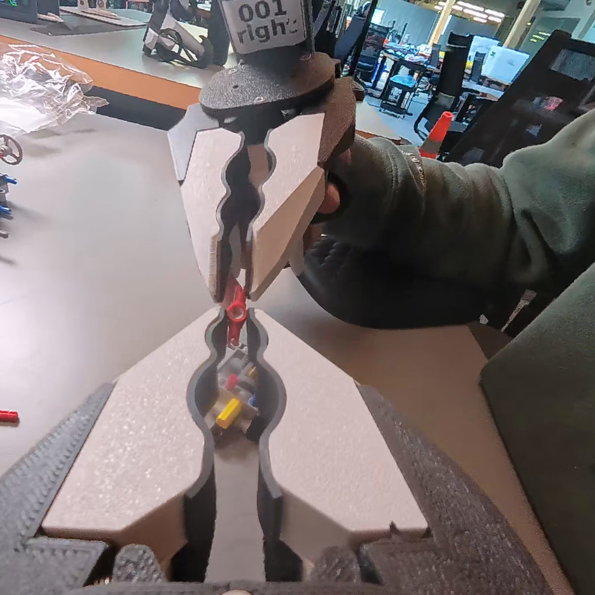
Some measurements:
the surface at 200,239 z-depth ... 0.163m.
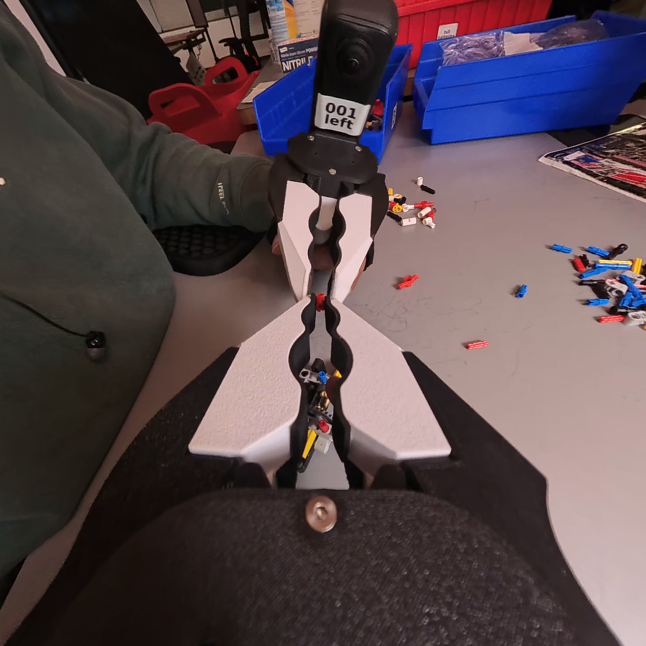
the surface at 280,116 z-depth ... 0.492m.
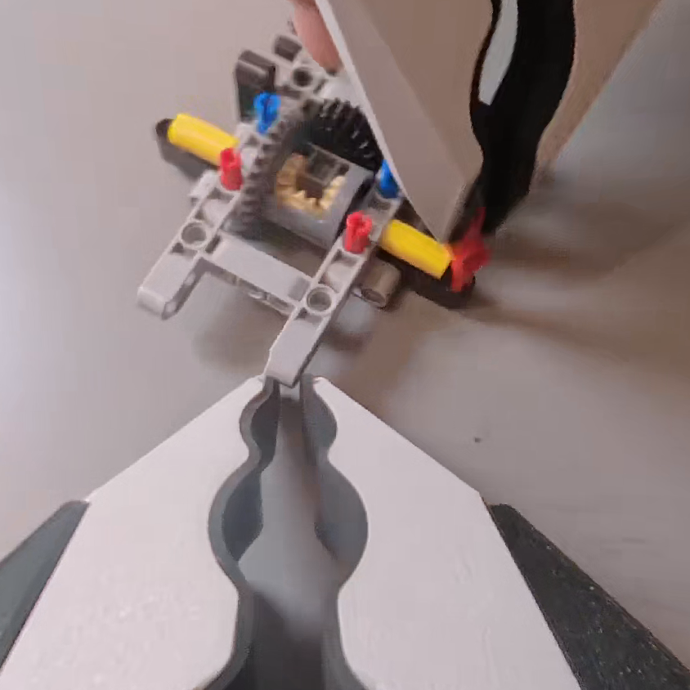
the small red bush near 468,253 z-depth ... 0.148m.
